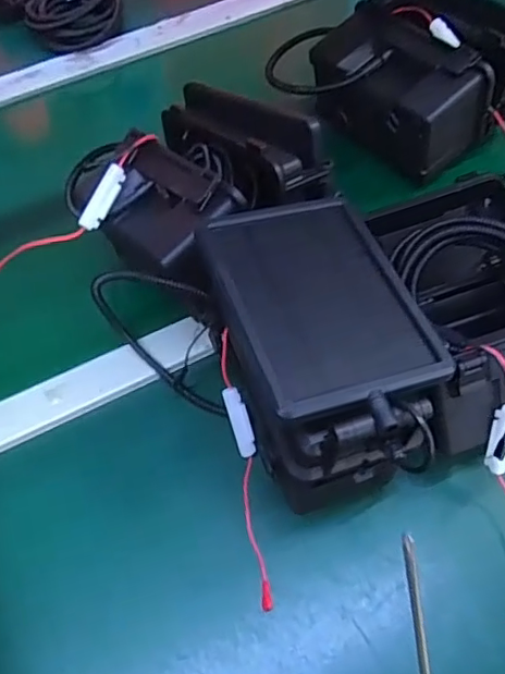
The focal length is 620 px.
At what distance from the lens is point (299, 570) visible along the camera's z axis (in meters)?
0.453

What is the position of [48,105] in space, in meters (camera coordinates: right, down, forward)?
(-0.392, -0.444, 1.219)

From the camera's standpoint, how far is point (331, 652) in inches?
16.29

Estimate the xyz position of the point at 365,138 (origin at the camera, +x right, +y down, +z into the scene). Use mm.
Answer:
(118, -205, 656)

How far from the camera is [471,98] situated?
0.583m

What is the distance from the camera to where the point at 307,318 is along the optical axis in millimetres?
393

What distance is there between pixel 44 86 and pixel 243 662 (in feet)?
2.246

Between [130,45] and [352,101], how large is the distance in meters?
0.311

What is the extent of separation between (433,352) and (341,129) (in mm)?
376

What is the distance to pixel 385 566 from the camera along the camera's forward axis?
0.445 metres

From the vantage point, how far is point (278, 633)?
1.388 ft

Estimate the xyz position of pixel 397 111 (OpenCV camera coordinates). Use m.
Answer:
(0.138, -0.213, 0.599)

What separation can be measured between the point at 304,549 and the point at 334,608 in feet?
0.156

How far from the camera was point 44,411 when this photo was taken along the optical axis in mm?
519

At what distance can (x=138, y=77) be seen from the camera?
1.168 meters

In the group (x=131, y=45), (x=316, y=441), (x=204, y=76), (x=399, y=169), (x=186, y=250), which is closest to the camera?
(x=316, y=441)

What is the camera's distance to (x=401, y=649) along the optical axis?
1.338 feet

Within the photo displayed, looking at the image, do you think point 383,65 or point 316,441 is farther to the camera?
point 383,65

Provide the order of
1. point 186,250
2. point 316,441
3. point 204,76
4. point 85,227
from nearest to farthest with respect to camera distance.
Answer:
point 316,441
point 186,250
point 85,227
point 204,76

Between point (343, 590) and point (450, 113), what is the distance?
430 millimetres

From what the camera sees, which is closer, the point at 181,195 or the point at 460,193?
the point at 181,195

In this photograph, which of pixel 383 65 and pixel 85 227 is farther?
pixel 383 65

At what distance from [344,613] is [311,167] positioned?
342 millimetres
